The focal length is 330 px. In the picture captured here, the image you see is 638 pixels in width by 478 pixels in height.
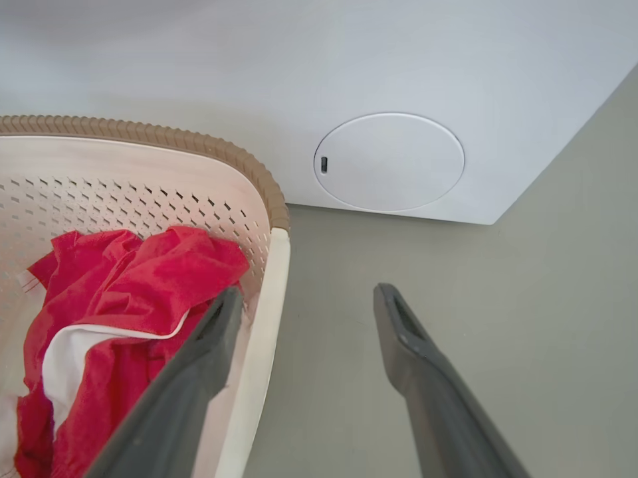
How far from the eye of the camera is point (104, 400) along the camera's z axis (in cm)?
16.7

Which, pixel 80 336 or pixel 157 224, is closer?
pixel 80 336

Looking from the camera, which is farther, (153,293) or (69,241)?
(69,241)

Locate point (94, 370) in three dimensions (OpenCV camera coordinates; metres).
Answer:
(-0.125, 0.073, 0.168)

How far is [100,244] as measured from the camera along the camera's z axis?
0.899ft

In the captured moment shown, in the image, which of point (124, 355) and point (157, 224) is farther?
point (157, 224)

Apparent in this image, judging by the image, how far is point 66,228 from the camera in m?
0.28

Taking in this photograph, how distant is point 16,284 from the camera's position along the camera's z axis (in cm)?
27.2

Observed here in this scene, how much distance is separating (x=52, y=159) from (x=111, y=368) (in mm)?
158

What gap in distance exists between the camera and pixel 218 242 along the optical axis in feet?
0.81

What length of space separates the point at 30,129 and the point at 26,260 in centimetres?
14.0

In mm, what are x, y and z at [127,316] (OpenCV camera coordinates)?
(-116, 46, 186)

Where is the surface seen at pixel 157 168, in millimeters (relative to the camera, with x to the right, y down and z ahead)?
(-109, -47, 217)

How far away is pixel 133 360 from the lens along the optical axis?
18.7 centimetres

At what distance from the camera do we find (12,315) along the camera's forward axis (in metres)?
0.27

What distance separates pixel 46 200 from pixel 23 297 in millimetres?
101

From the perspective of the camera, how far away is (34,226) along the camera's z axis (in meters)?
0.27

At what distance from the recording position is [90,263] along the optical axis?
0.892ft

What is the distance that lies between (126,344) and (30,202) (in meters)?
0.17

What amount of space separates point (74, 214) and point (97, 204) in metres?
0.03

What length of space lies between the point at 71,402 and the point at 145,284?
78mm
